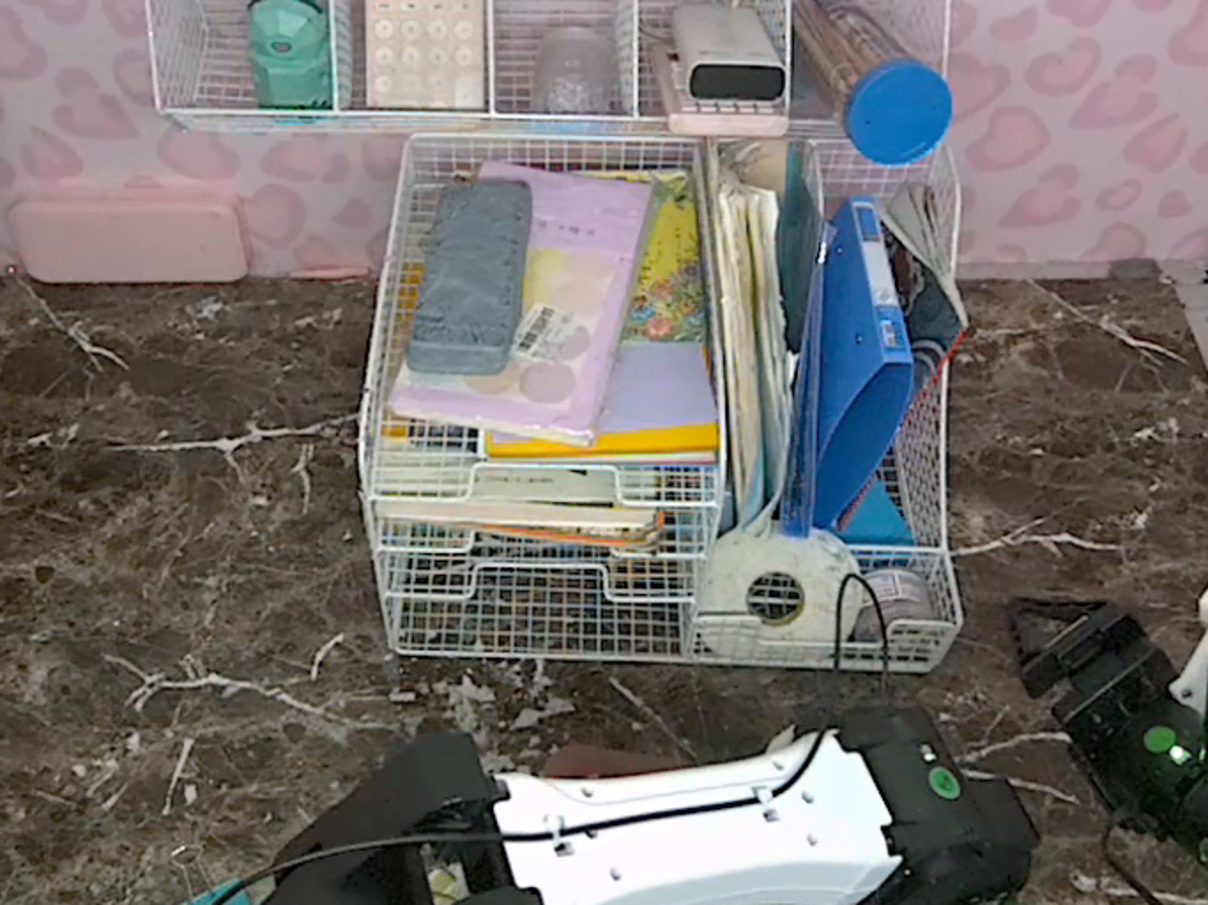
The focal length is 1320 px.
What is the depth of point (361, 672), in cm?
98.0
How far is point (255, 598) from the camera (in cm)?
102.3
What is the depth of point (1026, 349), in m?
1.18
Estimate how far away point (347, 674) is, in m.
0.98
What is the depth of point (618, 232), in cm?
94.7
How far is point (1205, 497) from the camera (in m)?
1.08
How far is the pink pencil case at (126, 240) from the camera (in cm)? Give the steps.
Edge pixels: (7, 240), (244, 240)
Physical size ≈ 21.6 cm
Size in pixels = 244 − 7 = 237 px
Depth = focal length × physical size ÷ size in pixels = 1320 × 21.6 ÷ 237 = 120.3 cm
